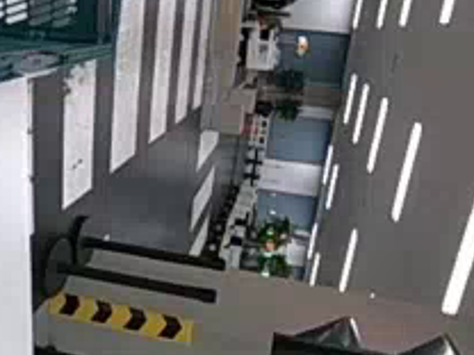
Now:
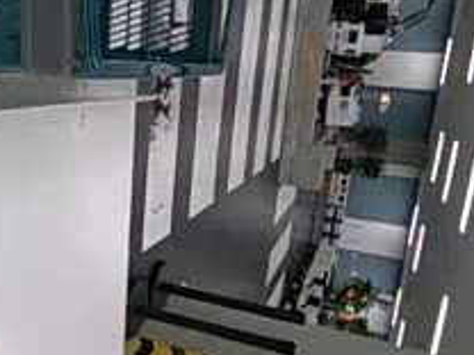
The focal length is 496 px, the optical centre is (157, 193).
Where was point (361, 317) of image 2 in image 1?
[280, 253]
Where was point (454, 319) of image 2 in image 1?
[362, 252]
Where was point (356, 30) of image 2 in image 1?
out of view
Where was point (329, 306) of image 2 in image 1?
[250, 244]
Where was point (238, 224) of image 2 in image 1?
[160, 172]
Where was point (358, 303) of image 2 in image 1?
[277, 240]
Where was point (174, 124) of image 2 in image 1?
[90, 76]
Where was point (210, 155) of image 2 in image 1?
[130, 105]
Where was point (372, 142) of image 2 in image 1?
[290, 84]
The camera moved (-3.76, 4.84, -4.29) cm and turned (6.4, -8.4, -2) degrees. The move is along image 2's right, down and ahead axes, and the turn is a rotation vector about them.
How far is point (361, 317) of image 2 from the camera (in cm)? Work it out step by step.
Same point in image 1: (280, 253)
Lens distortion: small
Without the rotation = (280, 253) rotated by (-6.4, 8.4, 2) degrees = (361, 321)
Parallax in y = 321 - 317 = 4 px, too small to triangulate
Estimated depth: about 1033.0 cm
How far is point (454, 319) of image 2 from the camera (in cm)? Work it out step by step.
Same point in image 1: (362, 252)
Lens distortion: small
Without the rotation = (362, 252) rotated by (-6.4, 8.4, 2) degrees = (456, 325)
Parallax in y = 325 - 319 = 6 px, too small to triangulate
Estimated depth: about 721.0 cm
